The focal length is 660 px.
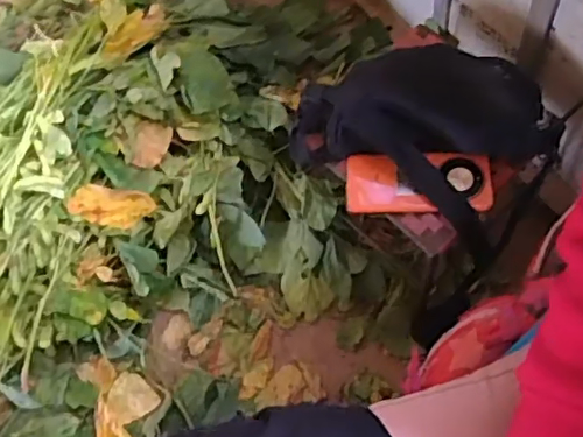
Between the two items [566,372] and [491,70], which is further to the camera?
[491,70]

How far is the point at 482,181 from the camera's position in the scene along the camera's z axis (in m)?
0.710

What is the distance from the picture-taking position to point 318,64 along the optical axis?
3.489 ft

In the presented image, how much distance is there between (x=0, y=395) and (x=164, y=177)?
0.352 meters

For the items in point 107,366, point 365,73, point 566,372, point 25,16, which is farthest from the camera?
point 25,16

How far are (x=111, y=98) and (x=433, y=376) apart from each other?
555mm

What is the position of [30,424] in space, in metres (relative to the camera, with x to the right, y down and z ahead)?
(-0.335, 0.266, 0.894)

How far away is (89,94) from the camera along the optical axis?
902 millimetres

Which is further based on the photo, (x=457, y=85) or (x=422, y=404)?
(x=457, y=85)

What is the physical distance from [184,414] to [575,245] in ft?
1.973

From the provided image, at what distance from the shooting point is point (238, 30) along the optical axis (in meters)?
0.963

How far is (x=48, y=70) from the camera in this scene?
913 mm

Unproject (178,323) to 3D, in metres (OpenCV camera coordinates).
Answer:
(-0.155, 0.145, 0.939)

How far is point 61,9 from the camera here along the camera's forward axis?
3.928 feet

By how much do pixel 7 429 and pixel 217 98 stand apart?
507 mm

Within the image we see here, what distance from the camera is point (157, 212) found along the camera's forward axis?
0.904 meters

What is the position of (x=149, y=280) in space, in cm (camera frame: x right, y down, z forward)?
(-18.6, 8.1, 89.4)

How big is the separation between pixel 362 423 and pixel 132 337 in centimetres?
53.4

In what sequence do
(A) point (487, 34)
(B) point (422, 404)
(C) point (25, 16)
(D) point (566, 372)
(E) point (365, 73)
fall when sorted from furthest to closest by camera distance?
(C) point (25, 16), (A) point (487, 34), (E) point (365, 73), (B) point (422, 404), (D) point (566, 372)

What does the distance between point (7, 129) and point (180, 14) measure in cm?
29.1

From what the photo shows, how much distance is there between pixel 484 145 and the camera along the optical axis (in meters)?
0.701

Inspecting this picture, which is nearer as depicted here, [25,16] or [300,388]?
[300,388]

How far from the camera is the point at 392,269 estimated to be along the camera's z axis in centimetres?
86.9
